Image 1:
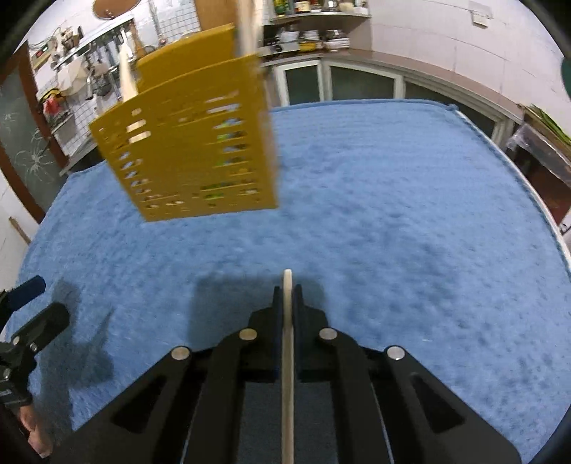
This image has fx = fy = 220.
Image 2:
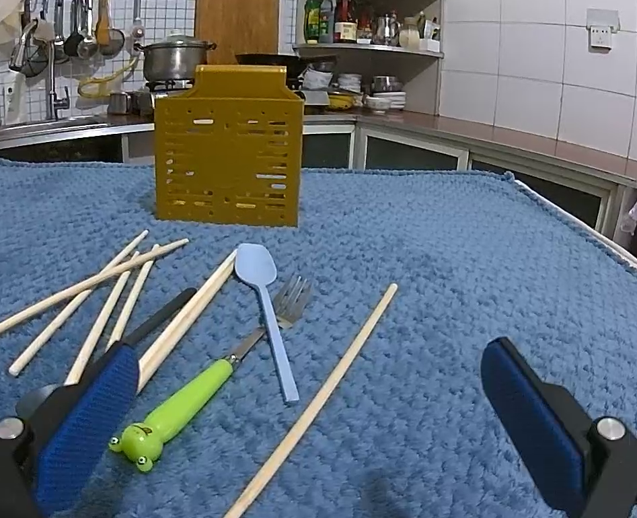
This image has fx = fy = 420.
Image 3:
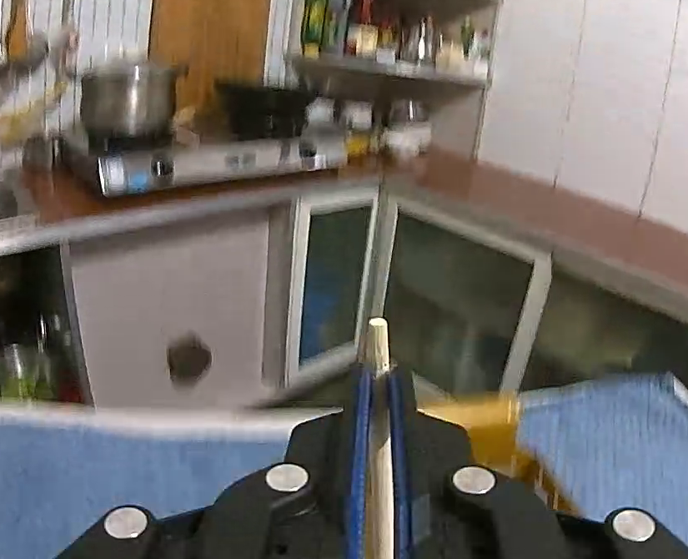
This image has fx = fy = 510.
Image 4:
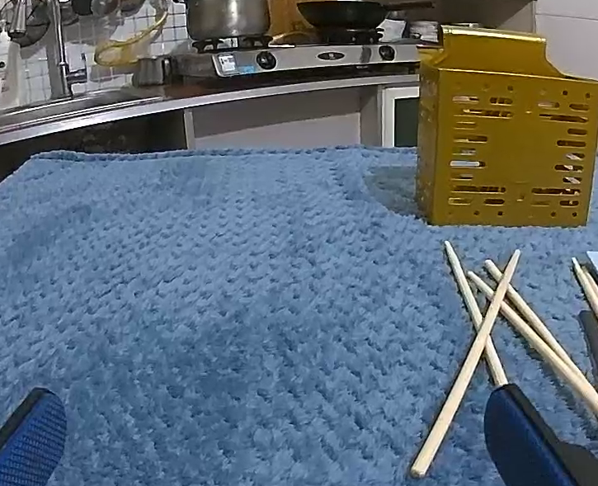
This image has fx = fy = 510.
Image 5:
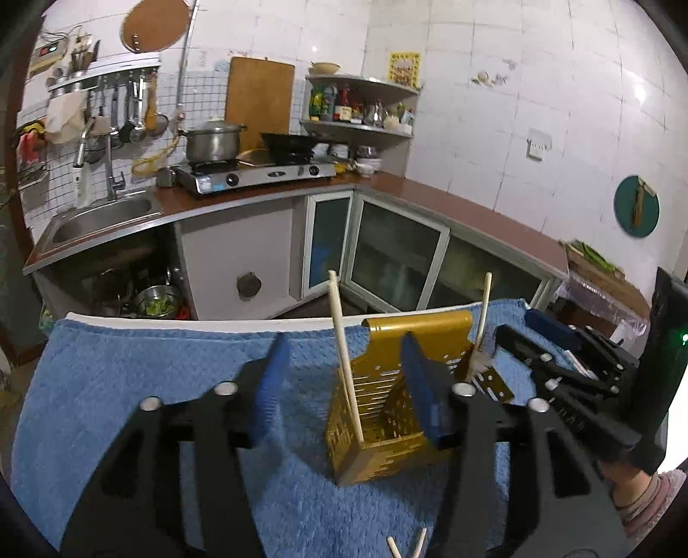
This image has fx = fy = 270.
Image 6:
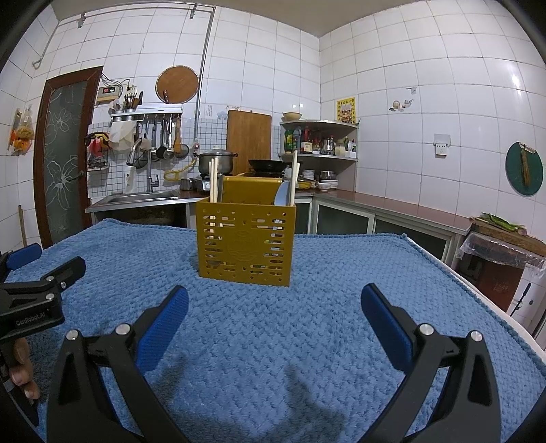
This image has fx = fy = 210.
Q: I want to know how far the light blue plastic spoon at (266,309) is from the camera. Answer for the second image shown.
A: Roughly 27.0cm.
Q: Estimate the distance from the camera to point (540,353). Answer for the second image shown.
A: Roughly 24.3cm.
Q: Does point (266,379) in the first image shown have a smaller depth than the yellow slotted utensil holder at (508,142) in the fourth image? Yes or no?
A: Yes.
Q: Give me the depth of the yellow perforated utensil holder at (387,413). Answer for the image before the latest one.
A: Roughly 27.7cm.
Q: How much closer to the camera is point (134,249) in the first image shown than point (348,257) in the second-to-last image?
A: 135.5cm.
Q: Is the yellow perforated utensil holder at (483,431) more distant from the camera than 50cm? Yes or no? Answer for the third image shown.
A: No.
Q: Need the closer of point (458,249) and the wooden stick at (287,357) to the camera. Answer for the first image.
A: The wooden stick at (287,357).
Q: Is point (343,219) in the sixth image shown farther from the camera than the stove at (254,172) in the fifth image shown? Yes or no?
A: Yes.
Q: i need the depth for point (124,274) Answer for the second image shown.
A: Roughly 29.5cm.
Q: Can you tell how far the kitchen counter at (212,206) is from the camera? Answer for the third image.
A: Roughly 109.5cm.
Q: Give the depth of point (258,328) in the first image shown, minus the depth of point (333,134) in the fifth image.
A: -160.4cm.
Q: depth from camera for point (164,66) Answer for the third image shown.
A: Roughly 109.7cm.
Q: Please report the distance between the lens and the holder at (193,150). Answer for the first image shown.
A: Roughly 14.8cm.
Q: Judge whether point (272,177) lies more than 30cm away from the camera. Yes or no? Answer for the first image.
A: No.
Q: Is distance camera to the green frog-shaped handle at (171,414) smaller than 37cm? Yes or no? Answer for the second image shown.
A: Yes.
